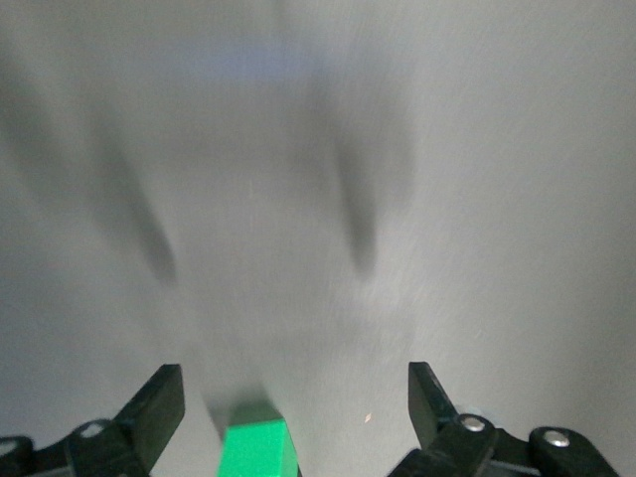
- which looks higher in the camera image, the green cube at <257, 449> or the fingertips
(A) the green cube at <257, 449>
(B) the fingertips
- B
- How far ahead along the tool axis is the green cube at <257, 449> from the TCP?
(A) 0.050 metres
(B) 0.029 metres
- B
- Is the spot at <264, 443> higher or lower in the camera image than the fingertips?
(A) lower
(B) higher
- A
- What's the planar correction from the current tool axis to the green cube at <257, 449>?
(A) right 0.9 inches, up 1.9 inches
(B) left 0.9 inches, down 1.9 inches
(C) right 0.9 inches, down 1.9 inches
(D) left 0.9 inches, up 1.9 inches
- B
